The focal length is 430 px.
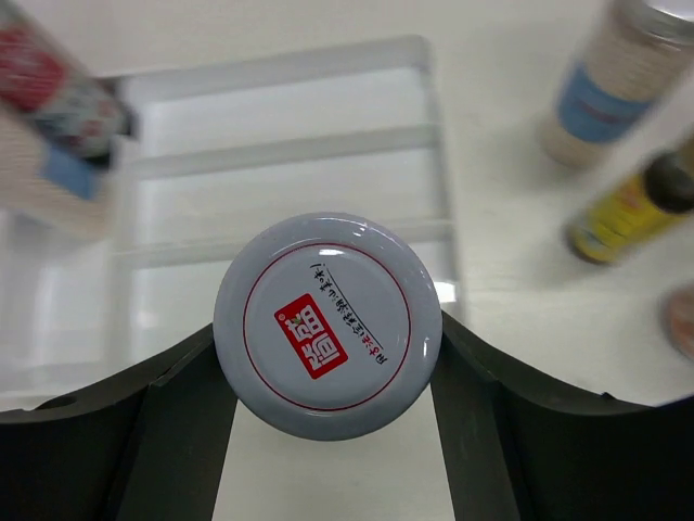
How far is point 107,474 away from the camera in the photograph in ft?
0.211

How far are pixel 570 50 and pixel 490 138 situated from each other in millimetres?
107

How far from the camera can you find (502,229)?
330 mm

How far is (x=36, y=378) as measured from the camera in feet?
1.153

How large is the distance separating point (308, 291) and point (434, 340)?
0.036 m

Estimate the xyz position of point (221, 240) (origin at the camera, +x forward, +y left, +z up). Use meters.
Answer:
(0.357, 0.107, 0.020)

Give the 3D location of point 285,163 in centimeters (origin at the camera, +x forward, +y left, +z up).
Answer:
(36.6, 5.4, 8.7)

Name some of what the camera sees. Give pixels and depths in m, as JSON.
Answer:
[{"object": "white divided tray", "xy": [283, 152], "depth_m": 0.367}]

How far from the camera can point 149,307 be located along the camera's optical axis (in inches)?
13.83

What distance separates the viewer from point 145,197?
0.378 meters

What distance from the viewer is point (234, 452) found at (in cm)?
31.8

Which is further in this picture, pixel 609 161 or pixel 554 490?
pixel 609 161

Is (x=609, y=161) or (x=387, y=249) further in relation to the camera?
(x=609, y=161)

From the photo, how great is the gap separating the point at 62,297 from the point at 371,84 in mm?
328

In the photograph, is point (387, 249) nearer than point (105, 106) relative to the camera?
Yes

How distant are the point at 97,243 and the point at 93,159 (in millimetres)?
73

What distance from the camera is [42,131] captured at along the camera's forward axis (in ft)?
1.054

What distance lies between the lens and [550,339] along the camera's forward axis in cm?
30.6
